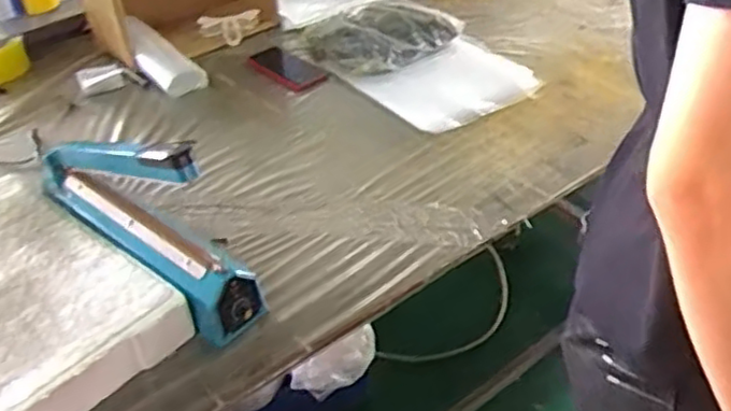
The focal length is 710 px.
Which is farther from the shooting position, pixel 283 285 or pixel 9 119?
pixel 9 119

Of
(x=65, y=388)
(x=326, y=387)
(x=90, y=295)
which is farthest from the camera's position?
(x=326, y=387)

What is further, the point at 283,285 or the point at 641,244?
the point at 283,285

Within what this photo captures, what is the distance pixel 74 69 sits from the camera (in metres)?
1.37

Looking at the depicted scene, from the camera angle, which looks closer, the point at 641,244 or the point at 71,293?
the point at 641,244

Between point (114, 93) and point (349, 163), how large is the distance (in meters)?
0.48

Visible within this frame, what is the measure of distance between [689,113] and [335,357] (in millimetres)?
1037

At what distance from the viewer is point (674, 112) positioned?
421 millimetres

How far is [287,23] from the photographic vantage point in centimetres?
150.2

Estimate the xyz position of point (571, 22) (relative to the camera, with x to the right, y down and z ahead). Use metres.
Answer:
(0.432, -0.385, 1.492)

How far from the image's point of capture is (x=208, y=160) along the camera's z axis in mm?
1135

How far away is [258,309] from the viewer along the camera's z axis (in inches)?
33.92

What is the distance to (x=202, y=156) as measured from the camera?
114.1cm

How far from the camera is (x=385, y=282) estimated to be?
91.0cm

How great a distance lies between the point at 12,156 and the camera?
1.16 metres

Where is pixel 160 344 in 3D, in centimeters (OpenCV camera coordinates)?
(-23.3, 15.9, 81.0)

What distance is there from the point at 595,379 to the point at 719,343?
22.5 cm

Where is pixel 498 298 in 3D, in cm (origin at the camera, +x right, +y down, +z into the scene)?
(33.8, 23.7, 180.9)

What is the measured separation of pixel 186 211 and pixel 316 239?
0.21 metres

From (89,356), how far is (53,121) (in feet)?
2.01

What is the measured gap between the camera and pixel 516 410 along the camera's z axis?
1.58 m

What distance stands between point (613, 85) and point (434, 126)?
332 mm

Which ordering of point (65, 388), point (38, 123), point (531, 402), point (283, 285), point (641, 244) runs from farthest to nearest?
point (531, 402), point (38, 123), point (283, 285), point (65, 388), point (641, 244)
